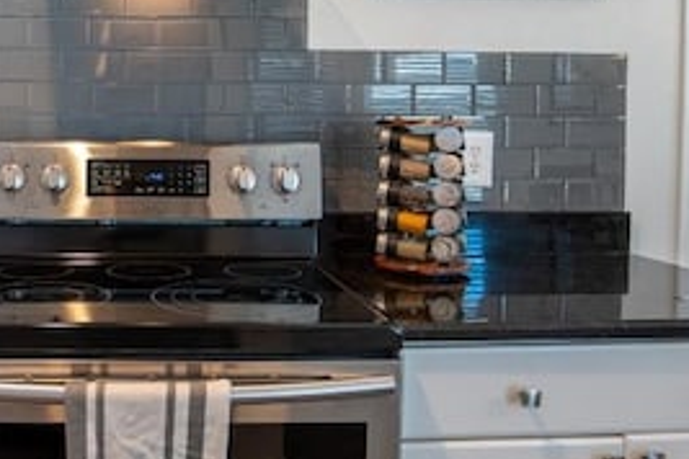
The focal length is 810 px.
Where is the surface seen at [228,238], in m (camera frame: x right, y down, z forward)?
(-0.27, 0.02, 1.88)

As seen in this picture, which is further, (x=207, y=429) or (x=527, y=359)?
(x=527, y=359)

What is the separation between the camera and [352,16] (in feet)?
6.49

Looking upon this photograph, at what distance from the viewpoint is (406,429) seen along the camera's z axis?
1420 millimetres

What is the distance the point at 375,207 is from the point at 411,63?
0.36 meters

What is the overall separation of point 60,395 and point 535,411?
0.78 m

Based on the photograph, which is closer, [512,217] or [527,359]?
[527,359]

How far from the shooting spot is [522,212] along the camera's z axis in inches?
84.3

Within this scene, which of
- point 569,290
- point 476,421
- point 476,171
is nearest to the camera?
point 476,421

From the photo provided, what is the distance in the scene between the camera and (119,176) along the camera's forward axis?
1.75 meters

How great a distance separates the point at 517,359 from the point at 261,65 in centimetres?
90

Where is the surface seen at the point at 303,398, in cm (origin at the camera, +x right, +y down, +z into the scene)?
(-7, 26, 130)

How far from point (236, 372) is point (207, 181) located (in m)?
0.62

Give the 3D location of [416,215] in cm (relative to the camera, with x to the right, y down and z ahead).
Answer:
(14, -3, 176)

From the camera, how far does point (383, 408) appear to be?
136 cm

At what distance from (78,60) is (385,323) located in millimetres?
984

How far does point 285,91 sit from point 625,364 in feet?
3.03

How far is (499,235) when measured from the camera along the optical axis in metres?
2.12

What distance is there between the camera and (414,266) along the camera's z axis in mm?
1768

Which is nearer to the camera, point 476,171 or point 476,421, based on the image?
point 476,421

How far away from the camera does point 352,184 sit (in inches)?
79.3

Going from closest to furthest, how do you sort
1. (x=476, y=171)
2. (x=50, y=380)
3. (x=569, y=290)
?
(x=50, y=380) < (x=569, y=290) < (x=476, y=171)

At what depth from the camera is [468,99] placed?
2.07 meters
